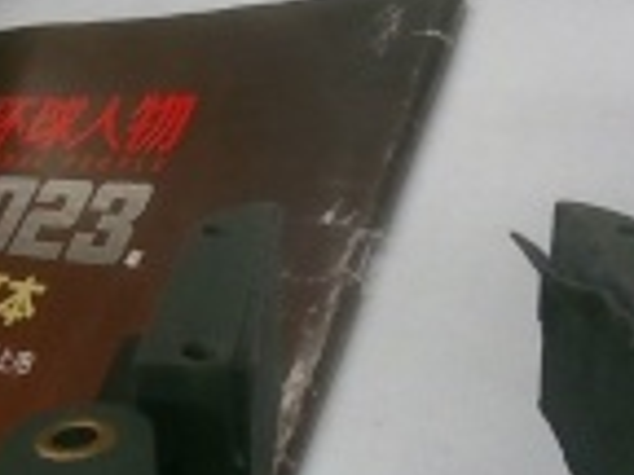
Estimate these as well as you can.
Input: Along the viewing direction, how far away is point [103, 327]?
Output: 21.3 cm
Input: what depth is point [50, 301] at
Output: 22.5 cm
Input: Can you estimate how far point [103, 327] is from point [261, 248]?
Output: 12.7 cm
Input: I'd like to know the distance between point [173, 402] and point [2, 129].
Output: 21.8 cm
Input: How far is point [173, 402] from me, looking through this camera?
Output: 7.4 cm
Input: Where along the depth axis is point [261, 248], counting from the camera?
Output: 9.5 cm
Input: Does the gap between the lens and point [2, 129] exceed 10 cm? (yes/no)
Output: yes
